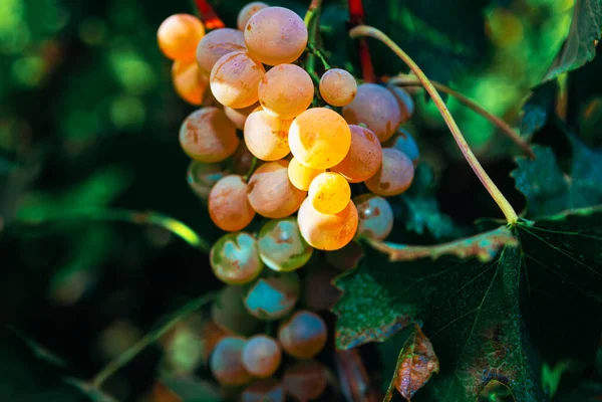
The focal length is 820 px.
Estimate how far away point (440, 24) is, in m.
0.318
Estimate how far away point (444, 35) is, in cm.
31.7
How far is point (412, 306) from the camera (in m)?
0.226
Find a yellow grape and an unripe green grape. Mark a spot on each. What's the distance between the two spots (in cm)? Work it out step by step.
Yellow grape: pixel (276, 35), depth ≈ 21.7 cm
Unripe green grape: pixel (283, 245), depth ≈ 23.3 cm
Difference across the image ≈ 5.6 cm
Depth difference = 23.3 − 21.7 = 1.6 cm
Total distance = √(difference across the image² + depth difference²) = √(5.6² + 1.6²) = 5.8 cm
